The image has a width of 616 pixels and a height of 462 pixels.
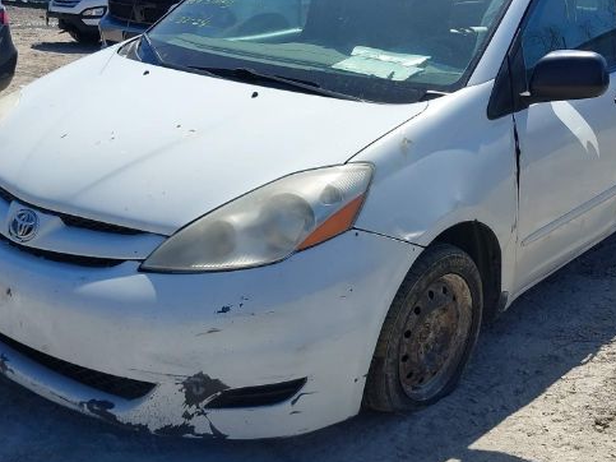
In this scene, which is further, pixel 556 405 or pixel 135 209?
pixel 556 405

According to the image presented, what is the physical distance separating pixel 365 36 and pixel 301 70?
13.6 inches

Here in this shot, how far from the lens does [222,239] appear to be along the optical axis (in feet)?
9.37

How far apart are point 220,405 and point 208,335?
0.27 meters

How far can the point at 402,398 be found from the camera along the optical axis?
3.35 metres

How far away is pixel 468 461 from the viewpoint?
3.23 meters

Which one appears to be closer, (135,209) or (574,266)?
(135,209)

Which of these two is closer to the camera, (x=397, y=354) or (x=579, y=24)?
(x=397, y=354)

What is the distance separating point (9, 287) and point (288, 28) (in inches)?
69.4

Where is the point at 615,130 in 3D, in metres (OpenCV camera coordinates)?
(1.44, -0.47, 4.29)

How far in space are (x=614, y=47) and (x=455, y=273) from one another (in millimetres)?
1683

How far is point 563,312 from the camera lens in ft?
15.1

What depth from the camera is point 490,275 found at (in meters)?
3.70

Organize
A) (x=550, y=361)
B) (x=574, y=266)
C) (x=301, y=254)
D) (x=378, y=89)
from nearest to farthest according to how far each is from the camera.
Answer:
(x=301, y=254)
(x=378, y=89)
(x=550, y=361)
(x=574, y=266)

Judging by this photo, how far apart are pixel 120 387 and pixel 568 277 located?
294 centimetres

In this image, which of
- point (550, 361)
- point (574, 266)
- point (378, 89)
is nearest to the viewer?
point (378, 89)

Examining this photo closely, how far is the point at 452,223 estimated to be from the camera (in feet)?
10.7

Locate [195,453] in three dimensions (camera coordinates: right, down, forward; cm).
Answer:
(-39, 77, 321)

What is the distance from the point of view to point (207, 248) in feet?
9.33

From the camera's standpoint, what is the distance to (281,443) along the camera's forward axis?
3.31m

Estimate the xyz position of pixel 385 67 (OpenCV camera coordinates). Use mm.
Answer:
(304, -639, 3593)

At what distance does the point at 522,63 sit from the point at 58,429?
2.25 m

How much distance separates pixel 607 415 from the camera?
362cm
